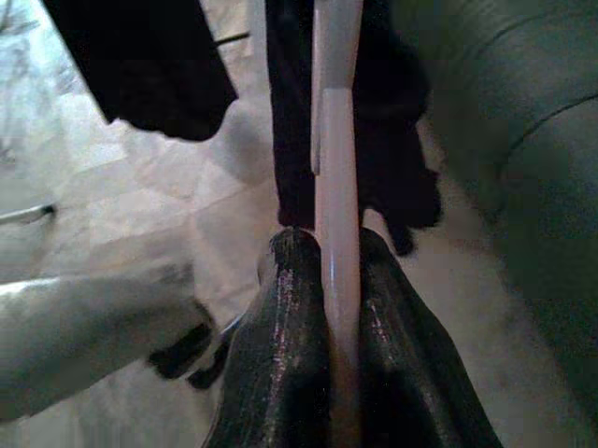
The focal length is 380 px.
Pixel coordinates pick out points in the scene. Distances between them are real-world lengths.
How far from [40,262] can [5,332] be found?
0.829 meters

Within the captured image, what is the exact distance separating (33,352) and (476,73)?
0.622 metres

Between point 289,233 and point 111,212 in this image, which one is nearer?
point 289,233

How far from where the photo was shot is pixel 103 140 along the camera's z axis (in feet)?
3.510

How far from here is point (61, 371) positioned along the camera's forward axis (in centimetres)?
25.2

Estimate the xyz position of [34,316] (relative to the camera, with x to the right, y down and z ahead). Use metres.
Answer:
(-0.173, 0.063, 0.245)

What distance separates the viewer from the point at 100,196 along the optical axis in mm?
982

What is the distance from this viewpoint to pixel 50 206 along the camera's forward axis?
98.3 centimetres

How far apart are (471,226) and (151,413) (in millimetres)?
773

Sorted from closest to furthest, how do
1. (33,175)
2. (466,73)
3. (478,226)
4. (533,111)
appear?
(533,111), (466,73), (478,226), (33,175)

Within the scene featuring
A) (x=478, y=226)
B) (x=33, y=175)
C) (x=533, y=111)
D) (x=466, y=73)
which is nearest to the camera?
(x=533, y=111)

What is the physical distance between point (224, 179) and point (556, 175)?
69.7 centimetres

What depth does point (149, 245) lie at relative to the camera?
893mm

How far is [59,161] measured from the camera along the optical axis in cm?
106.2

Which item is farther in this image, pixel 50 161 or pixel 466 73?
pixel 50 161

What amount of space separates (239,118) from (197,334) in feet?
2.411

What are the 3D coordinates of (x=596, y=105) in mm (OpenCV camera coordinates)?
(323, -124, 408)

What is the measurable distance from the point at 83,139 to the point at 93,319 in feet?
3.235

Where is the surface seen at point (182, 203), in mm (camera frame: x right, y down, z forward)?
(-288, -41, 930)

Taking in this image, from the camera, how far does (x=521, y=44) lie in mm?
479

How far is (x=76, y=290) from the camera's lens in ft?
0.918

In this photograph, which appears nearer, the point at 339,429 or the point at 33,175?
the point at 339,429

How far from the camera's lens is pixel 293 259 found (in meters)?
0.073
